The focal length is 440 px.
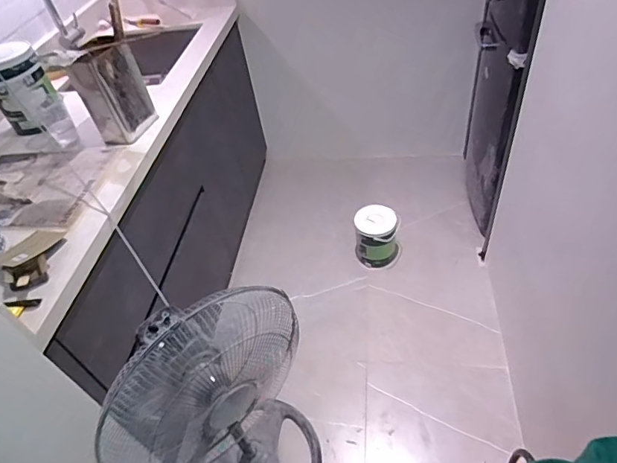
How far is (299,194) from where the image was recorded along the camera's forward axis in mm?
2178

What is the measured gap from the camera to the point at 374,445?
4.556 feet

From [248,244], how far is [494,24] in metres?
1.301

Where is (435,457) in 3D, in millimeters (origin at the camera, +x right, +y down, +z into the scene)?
(386, 690, 1350)

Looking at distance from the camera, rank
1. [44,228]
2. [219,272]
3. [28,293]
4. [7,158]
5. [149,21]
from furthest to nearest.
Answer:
[149,21], [219,272], [7,158], [44,228], [28,293]

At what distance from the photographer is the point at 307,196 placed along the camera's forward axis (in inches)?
85.17

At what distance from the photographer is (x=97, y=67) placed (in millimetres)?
1085

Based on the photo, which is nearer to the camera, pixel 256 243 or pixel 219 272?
pixel 219 272

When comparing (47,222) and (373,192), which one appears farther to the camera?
(373,192)

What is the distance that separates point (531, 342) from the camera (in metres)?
1.373

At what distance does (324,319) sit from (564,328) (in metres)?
0.781

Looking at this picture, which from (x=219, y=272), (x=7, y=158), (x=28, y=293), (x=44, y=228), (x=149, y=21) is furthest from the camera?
(x=149, y=21)

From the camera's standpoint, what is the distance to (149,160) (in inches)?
48.58

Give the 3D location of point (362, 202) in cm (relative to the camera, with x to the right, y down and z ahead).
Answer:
(25.7, -13.6, 209.9)

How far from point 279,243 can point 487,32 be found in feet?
3.898

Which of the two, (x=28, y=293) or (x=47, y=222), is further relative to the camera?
(x=47, y=222)

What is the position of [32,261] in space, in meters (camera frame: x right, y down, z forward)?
(-0.560, 0.061, 0.895)

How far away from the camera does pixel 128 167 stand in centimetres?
114.9

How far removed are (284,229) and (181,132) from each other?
739mm

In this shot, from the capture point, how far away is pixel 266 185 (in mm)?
2249

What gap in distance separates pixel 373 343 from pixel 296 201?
0.843m

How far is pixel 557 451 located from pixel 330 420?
2.315 ft

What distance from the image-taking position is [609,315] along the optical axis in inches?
49.48
